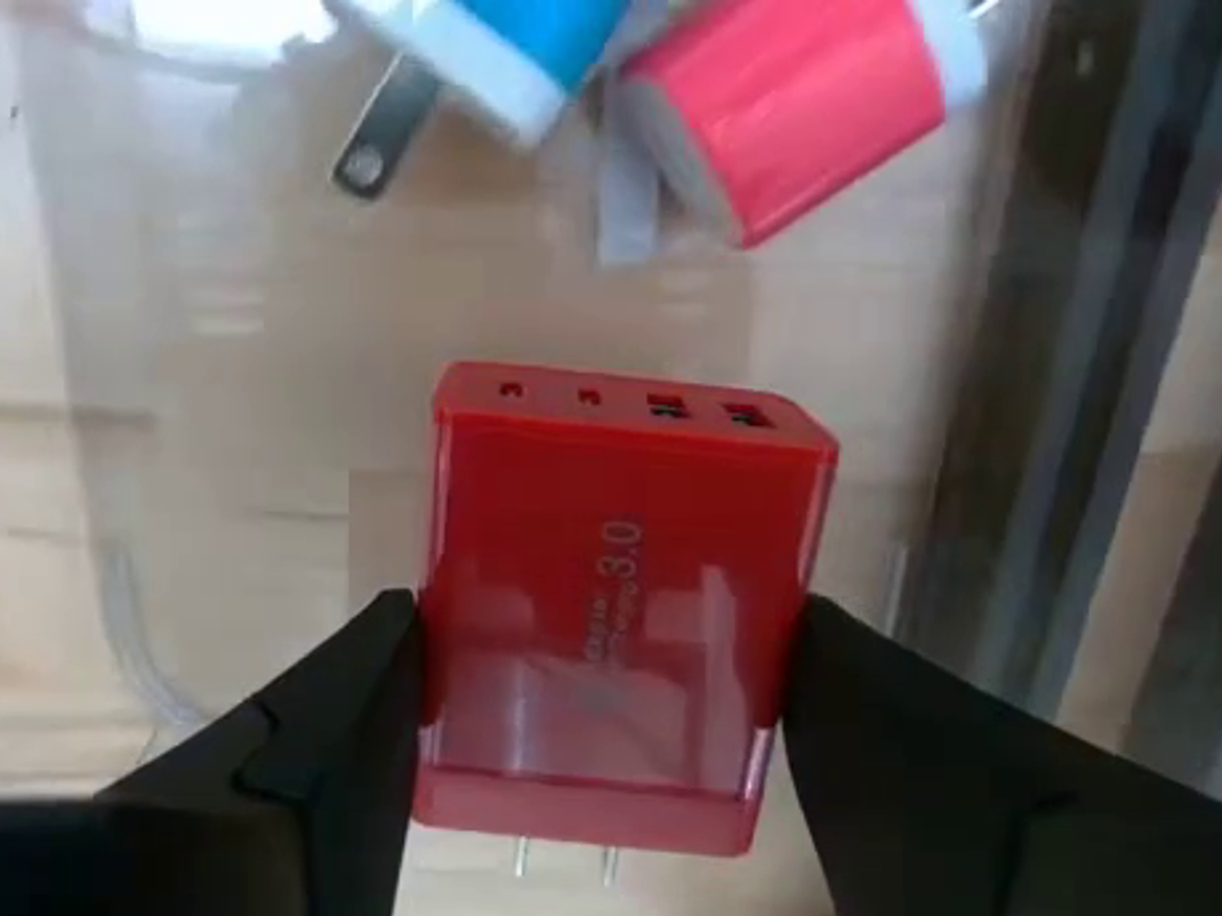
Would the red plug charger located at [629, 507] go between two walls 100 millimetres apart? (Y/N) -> Y
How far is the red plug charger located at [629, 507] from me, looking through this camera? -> 8.9 centimetres
